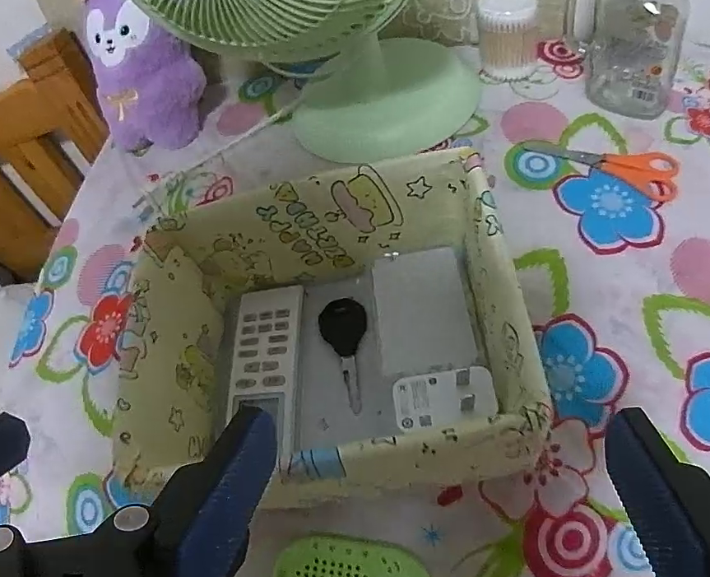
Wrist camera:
Input: In this picture, how far from the camera is the white remote control at (262, 351)? Use centimetres. Use a full sentence.
Output: The z-distance from the camera to the white remote control at (262, 351) is 30.5 centimetres.
Input: Estimate the camera's range to the purple plush toy at (140, 70). Use centimetres. Use a full sentence.
Output: The distance between the camera and the purple plush toy at (140, 70) comes out to 42.8 centimetres.
Input: Farther one, the white plug adapter at (443, 395) or the flat grey-white slab at (423, 306)? Use a full sentence.
Output: Comparing the white plug adapter at (443, 395) with the flat grey-white slab at (423, 306), the object at greater depth is the flat grey-white slab.
Input: How far off is the black car key at (343, 331) from whoever took this picture? Use centimetres. Use a full sentence.
Output: Relative to the camera, the black car key at (343, 331) sits at a depth of 32.0 centimetres.
Input: Now find how far point (137, 356) is from the white remote control at (262, 351). Use centimetres. Use a full sentence.
Output: A straight line from the white remote control at (262, 351) to point (137, 356) would be 8.2 centimetres long.
Input: Point (78, 281) is how far from the camera? Use centimetres. Use a full sentence.
Output: Point (78, 281) appears at a camera distance of 43.2 centimetres.
